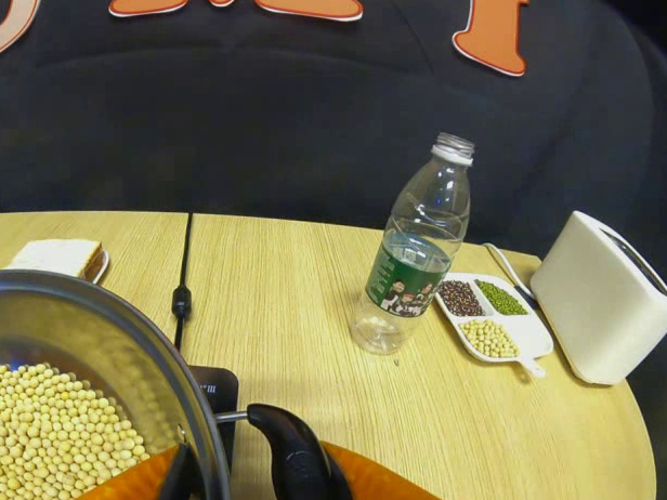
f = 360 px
Question: what is distance of the surface at (177, 134) to the camera
(in mm)
Answer: 435

Question: What distance separates the surface at (488, 126) from the camera, in mm?
Answer: 501

Question: For this image, determine the depth of the surface at (104, 97). (in mm)
Answer: 379

